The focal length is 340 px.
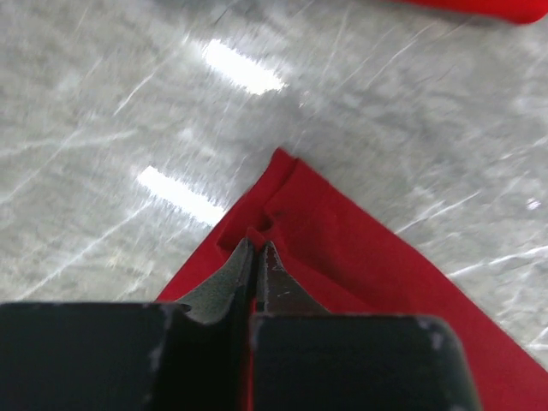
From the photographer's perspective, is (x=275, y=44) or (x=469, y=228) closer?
(x=275, y=44)

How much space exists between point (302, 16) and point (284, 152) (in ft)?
0.228

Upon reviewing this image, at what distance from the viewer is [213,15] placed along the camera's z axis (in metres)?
0.168

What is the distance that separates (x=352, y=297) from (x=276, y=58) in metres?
0.144

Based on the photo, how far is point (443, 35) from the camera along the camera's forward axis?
0.172 m

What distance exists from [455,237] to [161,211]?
6.96 inches

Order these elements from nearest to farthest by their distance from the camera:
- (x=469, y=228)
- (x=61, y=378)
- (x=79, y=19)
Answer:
(x=61, y=378) < (x=79, y=19) < (x=469, y=228)

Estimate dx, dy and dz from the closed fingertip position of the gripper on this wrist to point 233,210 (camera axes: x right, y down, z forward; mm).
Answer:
(-17, -16, 46)

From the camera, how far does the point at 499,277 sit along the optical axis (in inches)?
8.26

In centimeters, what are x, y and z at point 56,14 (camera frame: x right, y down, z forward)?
(-10.9, -9.8, 16.8)

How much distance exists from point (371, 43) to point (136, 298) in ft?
0.663

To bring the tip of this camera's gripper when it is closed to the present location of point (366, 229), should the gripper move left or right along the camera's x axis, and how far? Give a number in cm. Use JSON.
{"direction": "right", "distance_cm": 6.1}

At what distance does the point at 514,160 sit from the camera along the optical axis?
19.0 cm

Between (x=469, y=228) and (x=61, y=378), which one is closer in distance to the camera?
(x=61, y=378)

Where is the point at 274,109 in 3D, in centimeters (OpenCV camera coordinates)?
(0.1, -5.3, 18.1)

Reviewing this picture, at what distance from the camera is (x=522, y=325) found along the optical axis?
22.0 centimetres

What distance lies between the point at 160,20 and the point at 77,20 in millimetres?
42

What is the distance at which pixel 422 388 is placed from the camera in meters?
0.029

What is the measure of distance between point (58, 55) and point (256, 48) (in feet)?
0.339

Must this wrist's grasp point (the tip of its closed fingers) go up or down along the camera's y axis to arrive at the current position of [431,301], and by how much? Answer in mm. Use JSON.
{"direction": "down", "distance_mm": 42}

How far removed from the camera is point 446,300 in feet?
0.694

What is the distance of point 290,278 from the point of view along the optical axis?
0.323 ft

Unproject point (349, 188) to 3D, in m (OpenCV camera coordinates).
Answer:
(0.044, -0.011, 0.193)

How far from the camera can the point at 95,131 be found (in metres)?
0.183

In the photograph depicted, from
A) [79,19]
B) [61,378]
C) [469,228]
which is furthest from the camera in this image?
[469,228]

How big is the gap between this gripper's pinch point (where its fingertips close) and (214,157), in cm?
6.6

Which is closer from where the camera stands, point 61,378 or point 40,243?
point 61,378
